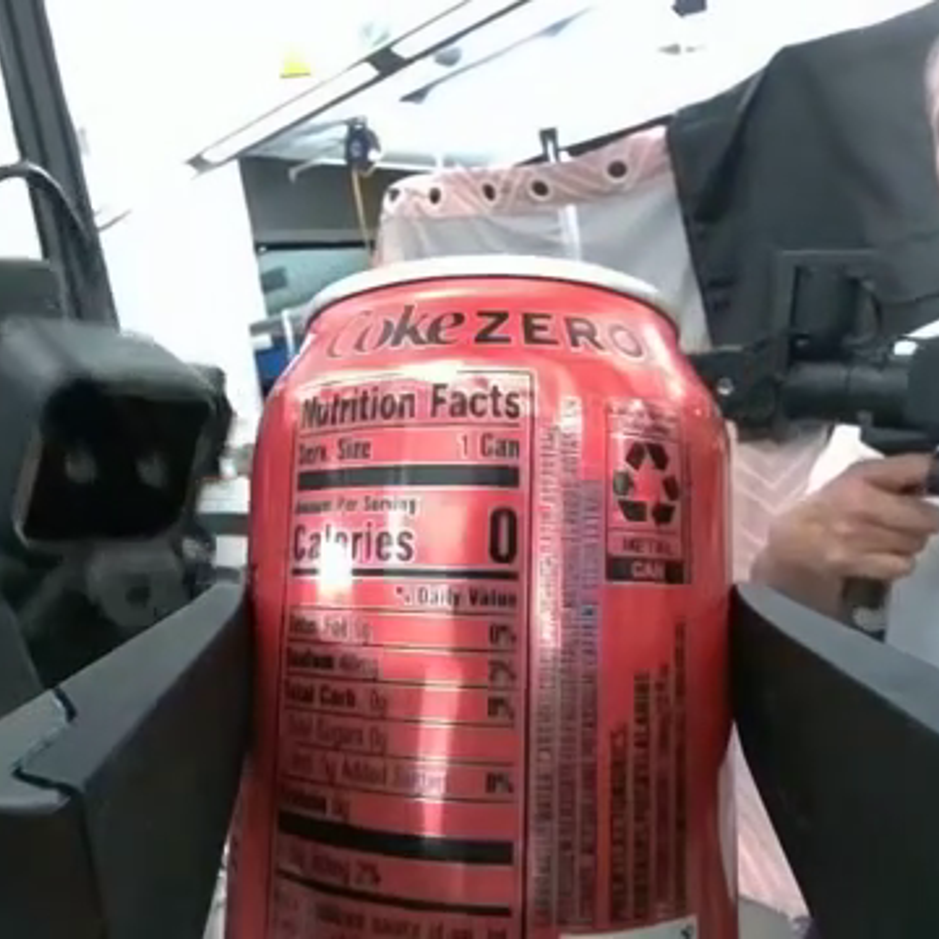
**Question:** how to center the jaws on the can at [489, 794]? left or right, up or down, how much
**Answer:** Correction is 0.1 inches left and 0.1 inches down.

